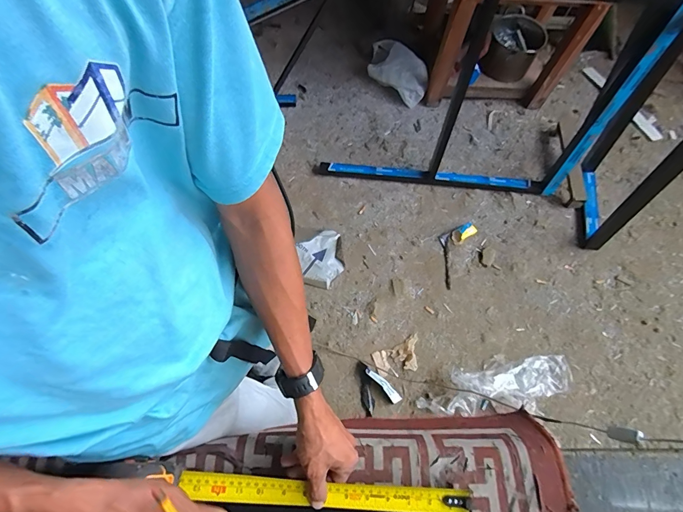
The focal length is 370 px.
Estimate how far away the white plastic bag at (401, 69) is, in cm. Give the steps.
Endpoints: (372, 46), (426, 89)
Physical size ≈ 31.5 cm
Size in the image = sqrt((426 - 372)^2 + (89 - 46)^2) = 69 px
Distance from the camera = focal length * physical size / size in the image = 370 * 31.5 / 69 = 168.9 cm
